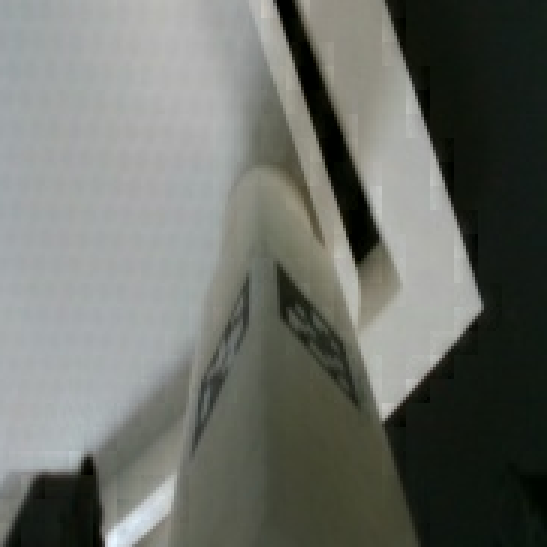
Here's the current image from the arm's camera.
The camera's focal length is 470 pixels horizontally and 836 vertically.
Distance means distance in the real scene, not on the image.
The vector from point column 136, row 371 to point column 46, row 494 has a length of 11 cm.
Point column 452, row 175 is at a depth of 18 cm.
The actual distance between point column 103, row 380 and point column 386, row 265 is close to 11 cm.
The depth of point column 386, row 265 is 16 cm.
